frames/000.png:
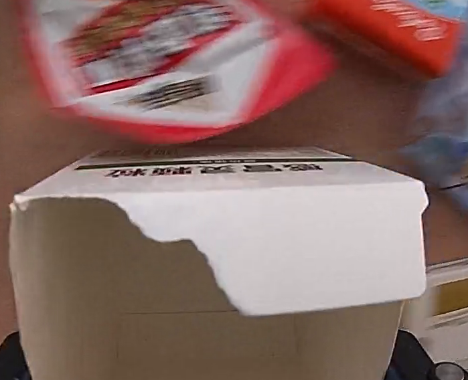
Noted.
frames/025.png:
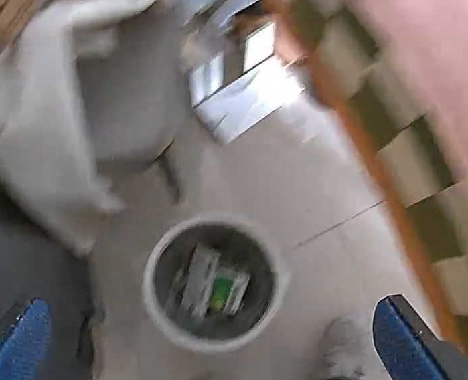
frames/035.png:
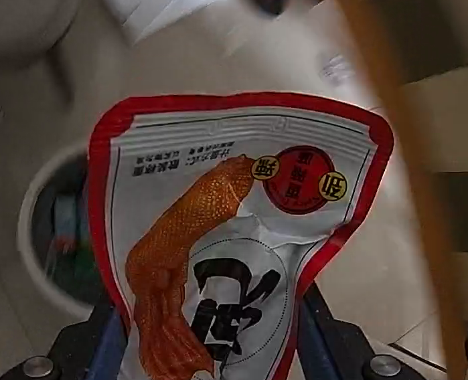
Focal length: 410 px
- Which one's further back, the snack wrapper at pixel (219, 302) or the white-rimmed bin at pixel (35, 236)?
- The white-rimmed bin
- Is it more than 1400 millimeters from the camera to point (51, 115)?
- Nope
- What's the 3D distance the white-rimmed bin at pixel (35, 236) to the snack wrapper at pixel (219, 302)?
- 462 millimeters
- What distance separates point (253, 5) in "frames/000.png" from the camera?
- 121 millimeters
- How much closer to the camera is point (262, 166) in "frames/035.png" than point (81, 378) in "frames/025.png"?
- 656 millimeters
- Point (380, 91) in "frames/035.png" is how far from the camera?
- 307 millimeters
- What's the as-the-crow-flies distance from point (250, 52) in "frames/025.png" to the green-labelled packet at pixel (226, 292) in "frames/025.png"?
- 599 millimeters
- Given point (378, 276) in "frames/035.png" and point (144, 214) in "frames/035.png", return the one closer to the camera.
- Point (144, 214) in "frames/035.png"
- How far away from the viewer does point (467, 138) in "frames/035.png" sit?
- 239 millimeters
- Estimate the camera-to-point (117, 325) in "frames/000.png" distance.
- 137 millimeters
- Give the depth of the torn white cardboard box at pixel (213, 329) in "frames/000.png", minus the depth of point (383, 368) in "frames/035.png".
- 61 millimeters
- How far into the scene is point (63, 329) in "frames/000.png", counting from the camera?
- 82 millimeters
